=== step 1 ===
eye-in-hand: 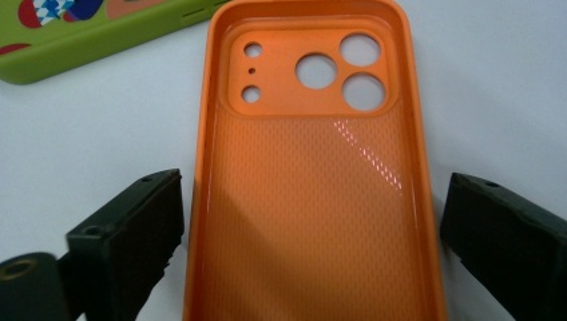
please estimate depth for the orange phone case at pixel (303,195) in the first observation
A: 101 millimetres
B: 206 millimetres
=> A
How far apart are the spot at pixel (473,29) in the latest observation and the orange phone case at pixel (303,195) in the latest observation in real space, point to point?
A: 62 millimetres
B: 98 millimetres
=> B
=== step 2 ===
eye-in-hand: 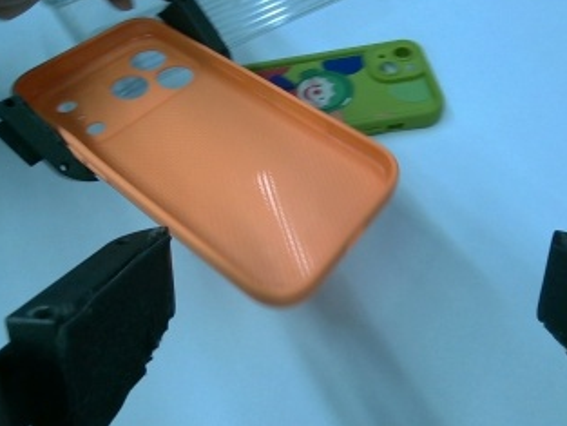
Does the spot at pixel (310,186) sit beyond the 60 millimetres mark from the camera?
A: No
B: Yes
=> B
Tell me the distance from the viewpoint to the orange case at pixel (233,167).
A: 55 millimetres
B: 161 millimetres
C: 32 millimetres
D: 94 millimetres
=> B
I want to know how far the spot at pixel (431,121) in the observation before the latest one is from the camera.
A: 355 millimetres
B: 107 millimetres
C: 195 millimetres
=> B
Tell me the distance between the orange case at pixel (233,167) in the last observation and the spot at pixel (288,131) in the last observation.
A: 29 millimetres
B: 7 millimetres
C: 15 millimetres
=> A
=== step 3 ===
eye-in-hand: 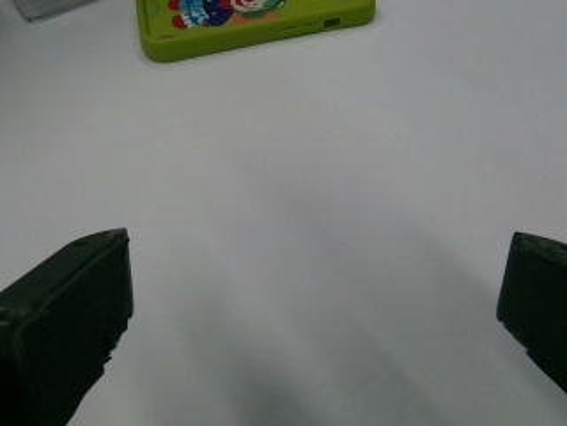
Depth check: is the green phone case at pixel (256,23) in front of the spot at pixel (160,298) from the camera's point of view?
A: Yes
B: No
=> B
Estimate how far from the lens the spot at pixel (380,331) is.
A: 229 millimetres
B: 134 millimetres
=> B
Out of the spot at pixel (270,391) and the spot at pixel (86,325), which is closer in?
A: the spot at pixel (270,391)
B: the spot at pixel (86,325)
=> B
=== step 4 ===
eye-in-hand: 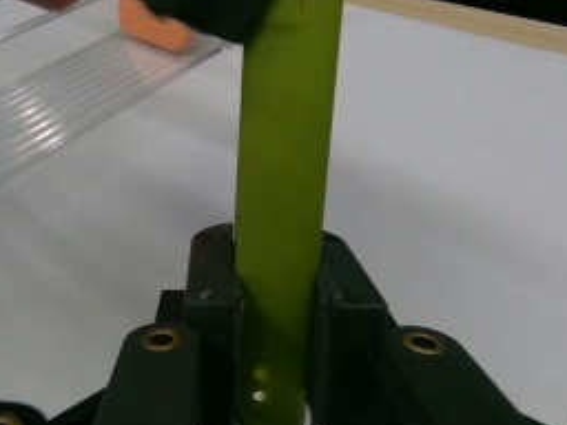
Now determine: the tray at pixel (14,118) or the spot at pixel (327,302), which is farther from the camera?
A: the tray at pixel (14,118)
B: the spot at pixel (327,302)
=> A
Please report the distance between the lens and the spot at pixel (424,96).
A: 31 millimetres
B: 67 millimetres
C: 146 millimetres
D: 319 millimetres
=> D
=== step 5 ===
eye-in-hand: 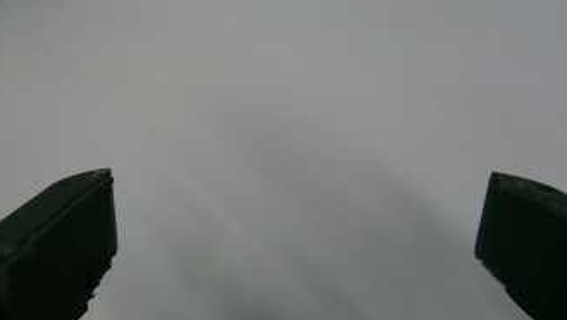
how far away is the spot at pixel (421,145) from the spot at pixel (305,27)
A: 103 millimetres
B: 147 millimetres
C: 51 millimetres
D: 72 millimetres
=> A
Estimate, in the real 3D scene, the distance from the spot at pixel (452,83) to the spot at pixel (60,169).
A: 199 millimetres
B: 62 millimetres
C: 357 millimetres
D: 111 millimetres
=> A
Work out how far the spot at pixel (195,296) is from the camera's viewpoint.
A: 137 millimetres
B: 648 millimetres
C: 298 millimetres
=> A
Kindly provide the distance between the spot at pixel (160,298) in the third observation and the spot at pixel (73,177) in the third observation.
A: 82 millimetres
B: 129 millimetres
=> A
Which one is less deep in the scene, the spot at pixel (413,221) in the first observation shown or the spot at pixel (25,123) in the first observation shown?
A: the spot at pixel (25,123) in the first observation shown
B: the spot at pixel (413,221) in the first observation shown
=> B
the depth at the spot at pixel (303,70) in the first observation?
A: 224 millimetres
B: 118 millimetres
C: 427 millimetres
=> B
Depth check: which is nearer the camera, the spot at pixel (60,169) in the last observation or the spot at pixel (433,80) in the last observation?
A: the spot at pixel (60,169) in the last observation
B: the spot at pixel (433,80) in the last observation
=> A
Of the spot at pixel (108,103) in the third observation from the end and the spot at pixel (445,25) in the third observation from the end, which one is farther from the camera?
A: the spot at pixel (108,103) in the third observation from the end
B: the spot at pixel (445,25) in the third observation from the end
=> B
